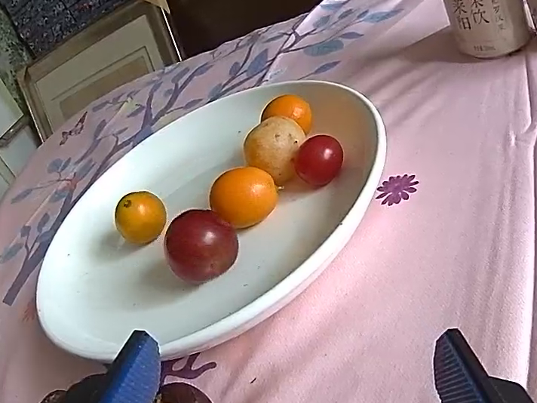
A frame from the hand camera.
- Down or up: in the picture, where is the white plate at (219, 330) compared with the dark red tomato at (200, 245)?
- Down.
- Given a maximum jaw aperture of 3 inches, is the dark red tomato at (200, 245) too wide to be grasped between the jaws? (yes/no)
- No.
